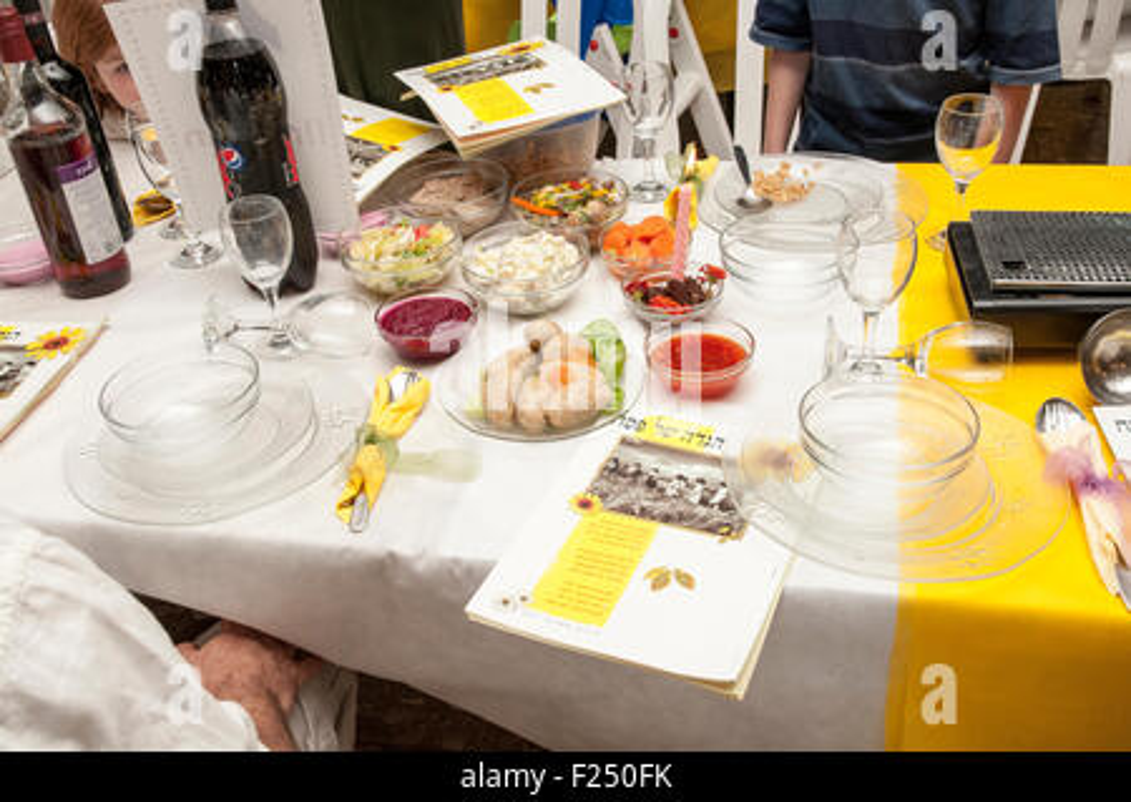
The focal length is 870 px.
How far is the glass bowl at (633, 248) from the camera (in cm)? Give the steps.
Endpoints: (601, 248), (674, 248)
Real size ≈ 10.2 cm
Apparent size = 674 − 601 = 73 px
Distance from the camera = focal length × real size / apparent size = 870 × 10.2 / 73 = 121.6 cm
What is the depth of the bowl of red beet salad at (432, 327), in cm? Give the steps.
Endpoints: (374, 320), (476, 320)
Real size ≈ 12.9 cm
Apparent size = 476 − 374 = 102 px
Distance from the camera = focal length × real size / apparent size = 870 × 12.9 / 102 = 110.0 cm
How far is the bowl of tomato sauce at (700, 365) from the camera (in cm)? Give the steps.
Endpoints: (646, 356), (753, 356)
Real size ≈ 12.4 cm
Apparent size = 753 − 646 = 107 px
Distance from the camera = focal length × real size / apparent size = 870 × 12.4 / 107 = 100.8 cm
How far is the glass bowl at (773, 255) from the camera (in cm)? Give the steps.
Endpoints: (721, 260), (840, 260)
Real size ≈ 17.1 cm
Apparent size = 840 − 721 = 119 px
Distance from the camera = focal length × real size / apparent size = 870 × 17.1 / 119 = 125.0 cm
